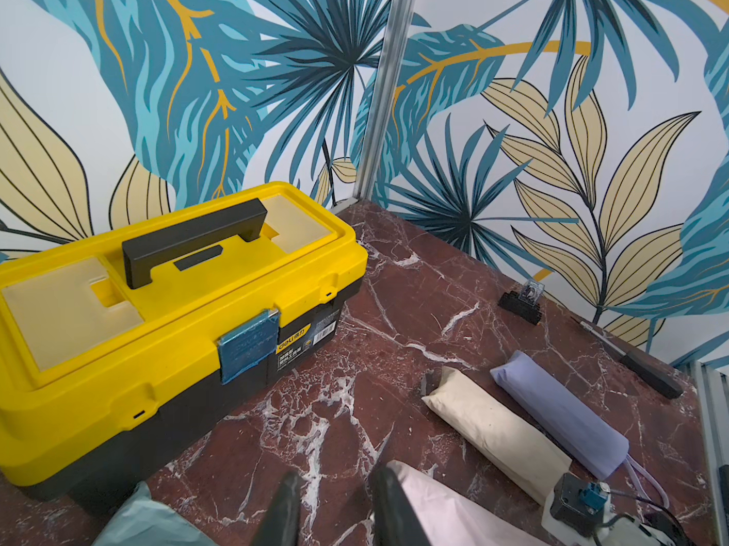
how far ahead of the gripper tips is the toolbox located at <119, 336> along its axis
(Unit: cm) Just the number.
15.2
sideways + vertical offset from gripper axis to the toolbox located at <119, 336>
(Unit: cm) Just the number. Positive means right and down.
(-16.2, 6.0)
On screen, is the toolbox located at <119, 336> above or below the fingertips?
above
